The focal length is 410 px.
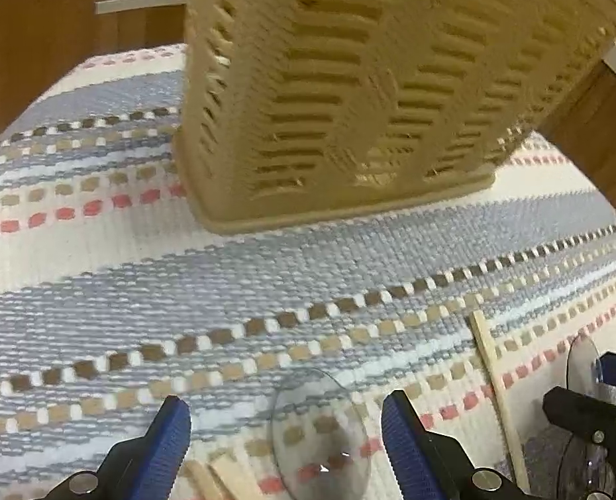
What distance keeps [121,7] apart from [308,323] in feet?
0.824

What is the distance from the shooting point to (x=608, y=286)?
0.228m

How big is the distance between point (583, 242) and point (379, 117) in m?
0.204

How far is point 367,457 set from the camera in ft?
0.427

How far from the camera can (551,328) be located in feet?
0.622

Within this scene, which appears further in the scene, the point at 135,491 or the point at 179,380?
the point at 179,380

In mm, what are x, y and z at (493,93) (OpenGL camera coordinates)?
(74, 64, -143)

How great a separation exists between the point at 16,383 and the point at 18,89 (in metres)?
0.247

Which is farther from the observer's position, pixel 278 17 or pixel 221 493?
pixel 221 493

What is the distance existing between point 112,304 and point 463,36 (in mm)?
151

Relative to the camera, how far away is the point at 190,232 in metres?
0.159

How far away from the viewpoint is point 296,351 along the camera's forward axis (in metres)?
0.145

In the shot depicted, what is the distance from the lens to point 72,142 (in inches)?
6.62

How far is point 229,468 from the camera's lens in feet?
0.379

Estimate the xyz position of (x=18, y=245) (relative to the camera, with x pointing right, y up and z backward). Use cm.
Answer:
(-11.6, 0.6, -13.5)

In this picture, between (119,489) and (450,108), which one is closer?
(119,489)

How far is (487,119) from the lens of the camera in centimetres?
16.0
